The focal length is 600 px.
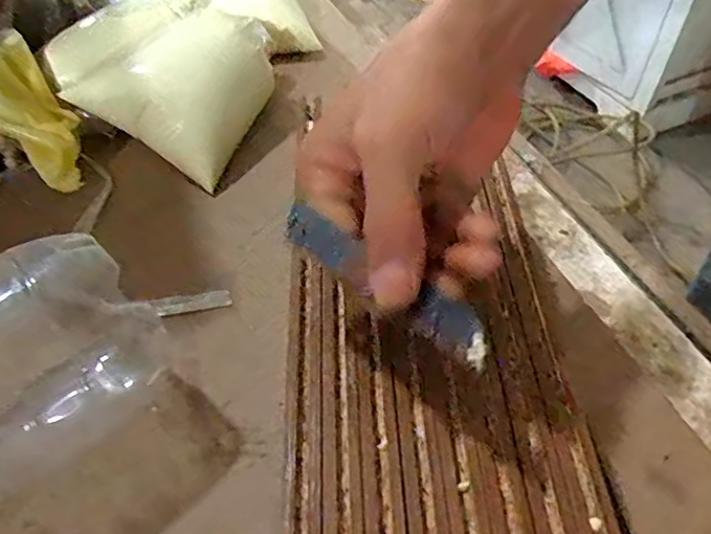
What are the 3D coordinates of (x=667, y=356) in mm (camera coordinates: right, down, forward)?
(190, 55, 369)

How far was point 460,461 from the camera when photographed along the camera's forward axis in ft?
0.79

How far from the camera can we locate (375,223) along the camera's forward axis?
222mm

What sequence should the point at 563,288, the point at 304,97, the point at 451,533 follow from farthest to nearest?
1. the point at 304,97
2. the point at 563,288
3. the point at 451,533

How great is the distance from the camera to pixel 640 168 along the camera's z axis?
4.779 feet

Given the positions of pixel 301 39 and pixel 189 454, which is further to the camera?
pixel 301 39

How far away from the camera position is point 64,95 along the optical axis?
0.42m

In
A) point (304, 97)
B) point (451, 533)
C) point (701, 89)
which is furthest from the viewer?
point (701, 89)

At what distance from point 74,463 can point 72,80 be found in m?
0.27

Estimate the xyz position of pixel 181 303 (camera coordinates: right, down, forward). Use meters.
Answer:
(-0.101, 0.021, 0.346)

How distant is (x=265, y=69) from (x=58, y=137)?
16.9 cm

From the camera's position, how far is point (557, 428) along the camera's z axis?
24.9 cm

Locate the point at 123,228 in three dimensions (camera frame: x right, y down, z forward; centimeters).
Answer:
(-15.3, -2.5, 39.0)

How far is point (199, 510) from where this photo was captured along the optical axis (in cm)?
26.9

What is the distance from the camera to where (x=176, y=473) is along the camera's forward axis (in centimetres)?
28.0

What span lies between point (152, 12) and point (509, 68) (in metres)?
0.33

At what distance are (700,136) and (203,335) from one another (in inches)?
68.49

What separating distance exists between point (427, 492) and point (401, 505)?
0.01m

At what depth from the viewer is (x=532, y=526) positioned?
0.735 ft

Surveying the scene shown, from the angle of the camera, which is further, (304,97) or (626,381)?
(304,97)

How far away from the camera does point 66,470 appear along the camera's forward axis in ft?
0.90

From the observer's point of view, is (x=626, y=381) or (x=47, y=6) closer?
(x=626, y=381)

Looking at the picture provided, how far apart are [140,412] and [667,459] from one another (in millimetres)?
261
